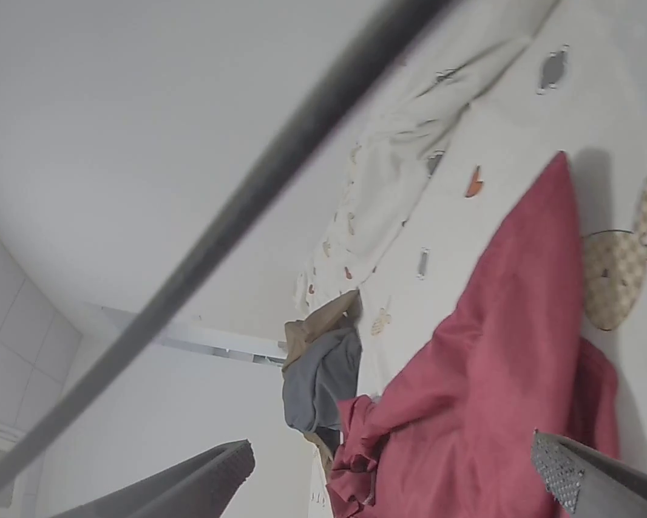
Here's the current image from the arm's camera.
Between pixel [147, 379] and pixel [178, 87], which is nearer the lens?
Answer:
Pixel [178, 87].
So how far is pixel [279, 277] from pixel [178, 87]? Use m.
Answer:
1.1 m.
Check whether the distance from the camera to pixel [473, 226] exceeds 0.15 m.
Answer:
Yep.
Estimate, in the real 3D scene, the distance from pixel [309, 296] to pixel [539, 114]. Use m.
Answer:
1.2 m.
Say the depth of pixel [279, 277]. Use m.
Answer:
1.8 m.
